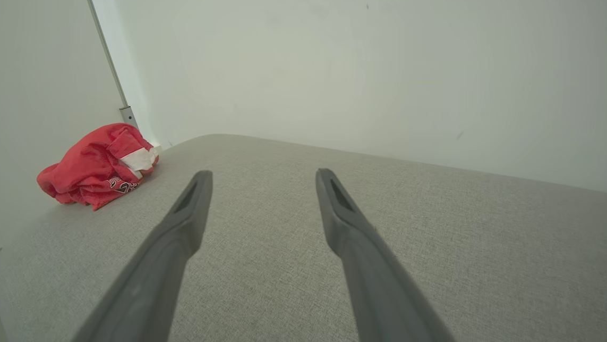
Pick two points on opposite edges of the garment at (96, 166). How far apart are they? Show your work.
Physical size ≈ 10.3 cm
Edge pixels: (77, 142), (120, 195)
Size in the image = √((120 - 77)² + (195 - 142)²) = 68 px
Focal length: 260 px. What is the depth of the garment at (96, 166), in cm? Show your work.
Distance from the camera = focal length · physical size / size in the image = 260 · 10.3 / 68 = 39.4 cm
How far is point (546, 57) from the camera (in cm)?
37.0
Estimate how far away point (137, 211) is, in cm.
38.5
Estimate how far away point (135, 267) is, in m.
0.067
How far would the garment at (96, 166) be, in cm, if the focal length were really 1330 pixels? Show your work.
Distance from the camera = focal length · physical size / size in the image = 1330 · 10.3 / 68 = 201.5 cm
